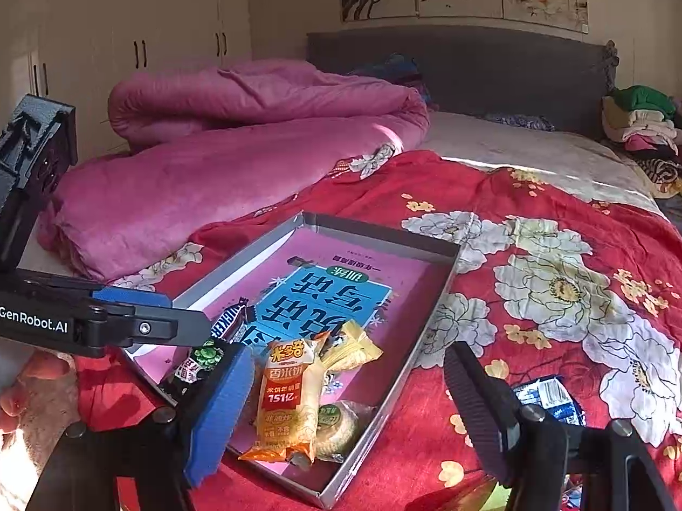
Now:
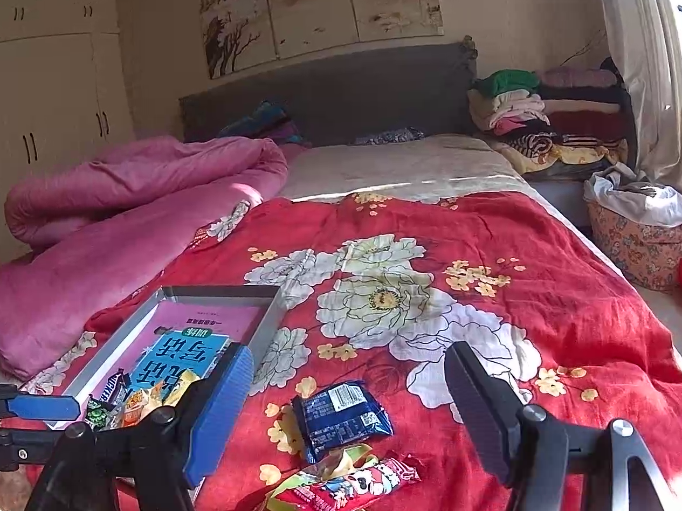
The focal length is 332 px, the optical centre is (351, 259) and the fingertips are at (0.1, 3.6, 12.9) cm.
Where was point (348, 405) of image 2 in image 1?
[555, 403]
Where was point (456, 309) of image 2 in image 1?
[637, 321]
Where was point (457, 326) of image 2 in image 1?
[639, 338]
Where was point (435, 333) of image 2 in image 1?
[623, 341]
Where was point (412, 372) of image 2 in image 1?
[605, 377]
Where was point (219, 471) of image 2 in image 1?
[381, 460]
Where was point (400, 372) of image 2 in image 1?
[594, 375]
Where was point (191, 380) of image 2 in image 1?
[357, 336]
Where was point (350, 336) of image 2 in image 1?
[538, 321]
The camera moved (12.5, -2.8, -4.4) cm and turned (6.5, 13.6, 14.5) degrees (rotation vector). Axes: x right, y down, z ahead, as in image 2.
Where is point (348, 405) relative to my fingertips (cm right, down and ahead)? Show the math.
In image 1: (555, 403)
Lens distortion: too large to triangulate
Depth by eye ≈ 25.1 cm
Right of the camera ≈ -0.3 cm
Down from the camera ≈ 11.9 cm
From the fingertips = (right, down, depth) − fingertips = (-0.3, 11.9, 25.1) − (0.1, 3.6, 12.9) = (-0.4, 8.3, 12.2) cm
Between the fingers? no
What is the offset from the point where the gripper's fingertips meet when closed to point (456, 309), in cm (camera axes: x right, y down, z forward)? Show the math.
In image 1: (637, 321)
Lens distortion: too large to triangulate
Depth by eye ≈ 33.8 cm
Right of the camera ≈ 11.2 cm
Down from the camera ≈ 5.3 cm
From the fingertips = (right, down, depth) − fingertips = (11.2, 5.3, 33.8) − (0.1, 3.6, 12.9) = (11.1, 1.7, 20.9) cm
Between the fingers? no
